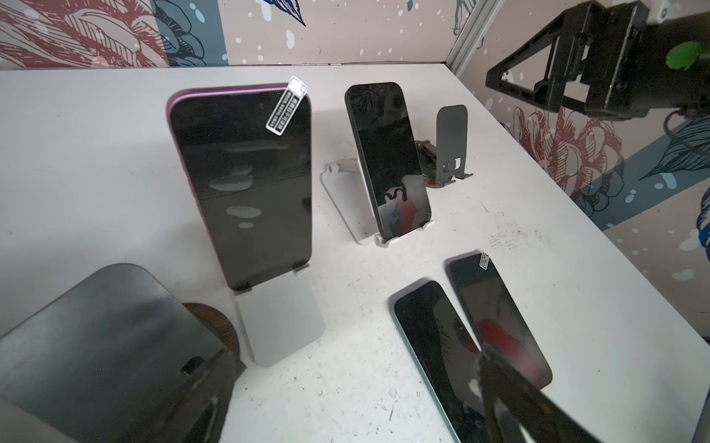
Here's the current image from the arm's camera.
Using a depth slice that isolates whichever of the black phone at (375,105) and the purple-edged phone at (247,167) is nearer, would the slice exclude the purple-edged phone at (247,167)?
no

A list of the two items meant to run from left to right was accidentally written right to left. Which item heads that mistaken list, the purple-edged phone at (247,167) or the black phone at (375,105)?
the black phone

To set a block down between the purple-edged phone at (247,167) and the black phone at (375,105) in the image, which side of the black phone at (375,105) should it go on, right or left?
left

